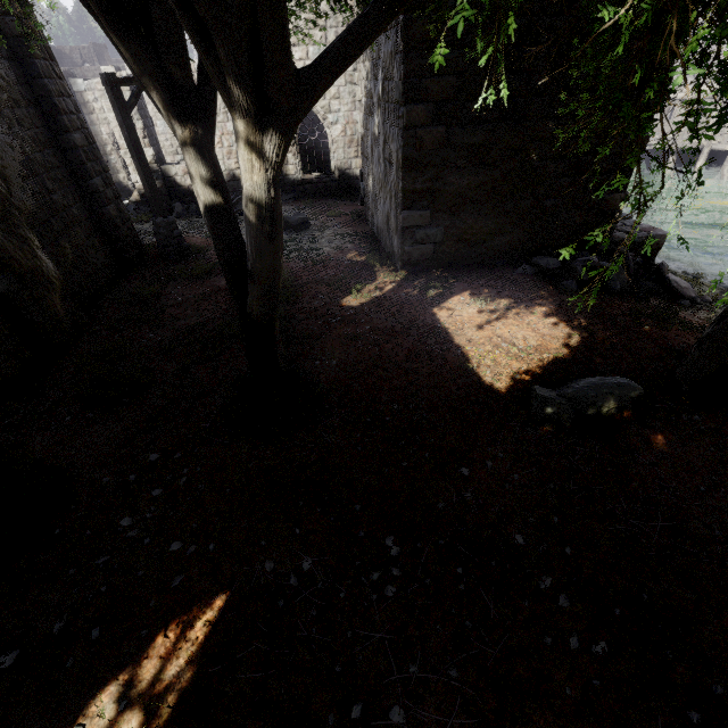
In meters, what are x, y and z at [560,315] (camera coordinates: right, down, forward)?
(3.98, -0.98, 7.39)

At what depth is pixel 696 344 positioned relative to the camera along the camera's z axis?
510cm

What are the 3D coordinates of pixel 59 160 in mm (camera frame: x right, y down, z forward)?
(-7621, -5086, 9117)

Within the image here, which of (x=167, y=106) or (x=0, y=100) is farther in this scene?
(x=0, y=100)

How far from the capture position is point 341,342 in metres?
7.11

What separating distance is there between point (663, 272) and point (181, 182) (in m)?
19.4

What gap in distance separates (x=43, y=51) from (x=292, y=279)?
796 centimetres

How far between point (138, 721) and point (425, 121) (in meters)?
9.73

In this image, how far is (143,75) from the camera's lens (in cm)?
346

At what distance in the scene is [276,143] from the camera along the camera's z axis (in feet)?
10.6

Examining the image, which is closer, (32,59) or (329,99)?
(32,59)

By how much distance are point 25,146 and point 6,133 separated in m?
0.52

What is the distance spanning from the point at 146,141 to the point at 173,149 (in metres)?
5.10

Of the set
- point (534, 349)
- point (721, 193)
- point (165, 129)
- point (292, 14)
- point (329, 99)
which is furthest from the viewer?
point (721, 193)

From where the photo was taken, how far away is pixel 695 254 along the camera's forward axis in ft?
47.6

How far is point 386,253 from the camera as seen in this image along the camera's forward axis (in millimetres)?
10406

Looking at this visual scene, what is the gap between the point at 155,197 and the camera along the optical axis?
11062mm

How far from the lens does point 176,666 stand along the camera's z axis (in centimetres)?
312

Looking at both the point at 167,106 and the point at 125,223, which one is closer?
the point at 167,106

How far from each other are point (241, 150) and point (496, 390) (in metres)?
4.61

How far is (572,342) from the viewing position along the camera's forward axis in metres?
6.57

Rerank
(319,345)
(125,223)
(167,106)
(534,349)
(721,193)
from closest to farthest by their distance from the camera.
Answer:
1. (167,106)
2. (534,349)
3. (319,345)
4. (125,223)
5. (721,193)

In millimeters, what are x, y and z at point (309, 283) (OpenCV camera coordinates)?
(-1419, -2107, 9562)
